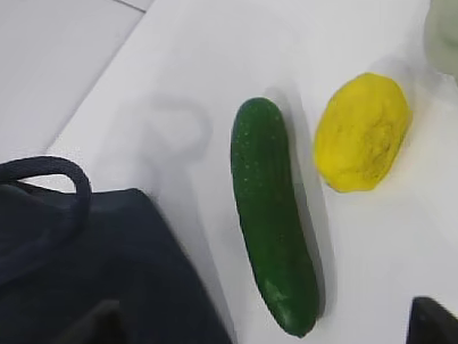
Operator: Which would the camera see as farther away: the lemon at (361, 132) or the bag at (50, 273)?
Robot: bag
Operator: I'm curious how wide the lemon at (361, 132) is. Use centimetres. Digits only.
Robot: 4.8
Operator: what length is the lemon at (361, 132)
Use centimetres. Digits only.
Robot: 6.7
Operator: camera to the cucumber at (271, 209) distance pls
Use centimetres. Digits only.
Robot: 35.9
